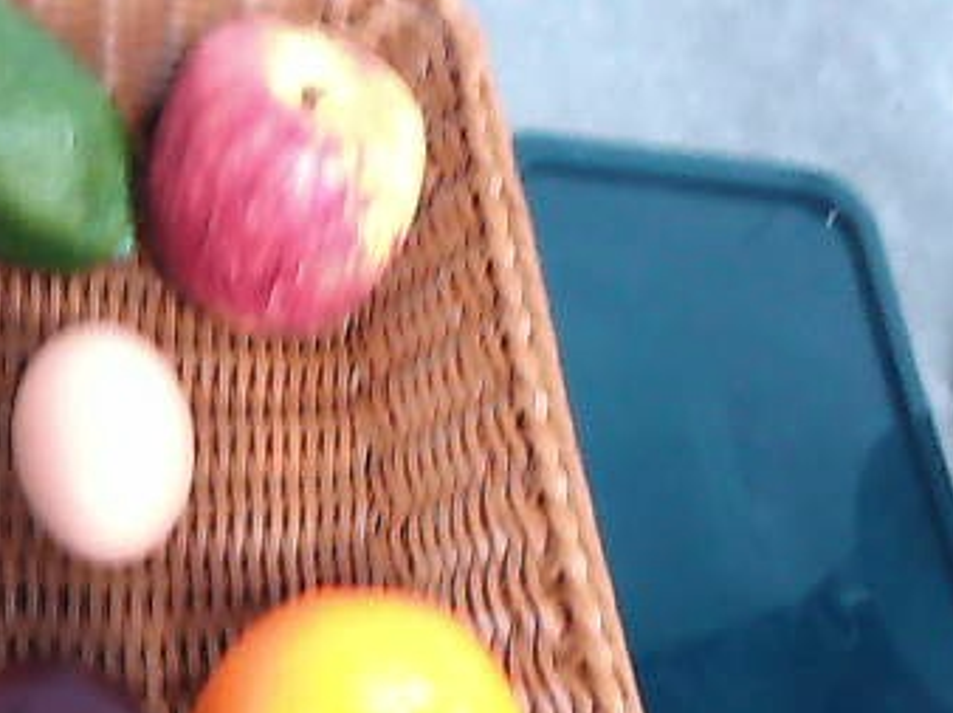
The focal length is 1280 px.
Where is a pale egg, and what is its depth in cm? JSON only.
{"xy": [102, 438], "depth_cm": 29.8}
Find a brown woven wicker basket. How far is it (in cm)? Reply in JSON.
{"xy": [508, 511], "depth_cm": 32.9}
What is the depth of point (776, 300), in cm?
46.1
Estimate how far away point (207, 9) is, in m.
0.360
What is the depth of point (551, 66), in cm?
47.0
